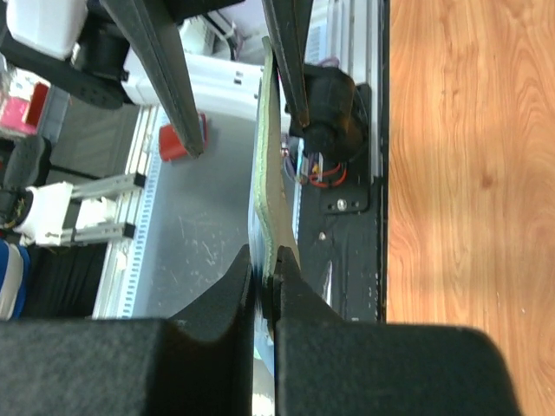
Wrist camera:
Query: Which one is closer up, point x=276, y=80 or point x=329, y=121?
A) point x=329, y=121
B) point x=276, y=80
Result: B)
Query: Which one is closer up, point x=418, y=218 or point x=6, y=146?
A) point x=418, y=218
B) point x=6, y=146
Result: A)
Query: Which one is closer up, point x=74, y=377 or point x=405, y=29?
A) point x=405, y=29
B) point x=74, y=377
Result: B)
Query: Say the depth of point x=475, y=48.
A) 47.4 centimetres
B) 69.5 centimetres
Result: A)
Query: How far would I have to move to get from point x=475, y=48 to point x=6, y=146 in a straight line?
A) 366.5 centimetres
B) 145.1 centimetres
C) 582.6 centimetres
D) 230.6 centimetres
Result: A)
